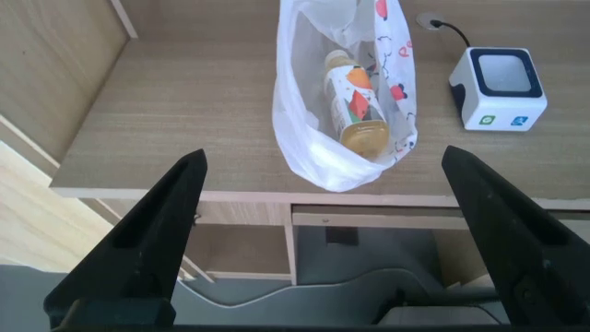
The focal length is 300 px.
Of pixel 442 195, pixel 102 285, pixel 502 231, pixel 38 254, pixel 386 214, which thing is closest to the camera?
pixel 102 285

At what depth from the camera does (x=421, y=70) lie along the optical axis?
0.531 metres

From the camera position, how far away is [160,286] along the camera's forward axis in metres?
0.088

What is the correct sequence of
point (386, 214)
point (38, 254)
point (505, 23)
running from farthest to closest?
point (38, 254) → point (505, 23) → point (386, 214)

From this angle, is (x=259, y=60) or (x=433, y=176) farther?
(x=259, y=60)

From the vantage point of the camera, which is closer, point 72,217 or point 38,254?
point 72,217

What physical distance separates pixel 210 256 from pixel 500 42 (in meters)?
0.911

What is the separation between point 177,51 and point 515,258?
1.985 feet

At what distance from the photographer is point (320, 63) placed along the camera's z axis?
0.530 meters

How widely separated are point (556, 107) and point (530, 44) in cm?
16.7

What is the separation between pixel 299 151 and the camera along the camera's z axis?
34.9 cm

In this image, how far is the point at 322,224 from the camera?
1.731 ft

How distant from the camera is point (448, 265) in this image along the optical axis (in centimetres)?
99.2

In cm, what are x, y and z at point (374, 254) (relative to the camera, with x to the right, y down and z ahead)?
(28.8, 28.9, 107.6)

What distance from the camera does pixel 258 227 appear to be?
1000mm

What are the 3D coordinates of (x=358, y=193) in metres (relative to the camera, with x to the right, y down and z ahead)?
(0.085, 0.027, 0.398)

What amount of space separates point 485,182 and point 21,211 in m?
0.747

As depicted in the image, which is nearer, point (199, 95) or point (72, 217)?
point (199, 95)

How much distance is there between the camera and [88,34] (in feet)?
1.600

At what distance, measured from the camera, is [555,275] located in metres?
0.073

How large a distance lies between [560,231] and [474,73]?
1.405 ft

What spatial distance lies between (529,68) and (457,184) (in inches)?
17.57

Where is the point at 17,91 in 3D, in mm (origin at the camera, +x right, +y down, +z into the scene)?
(-346, -103, 382)
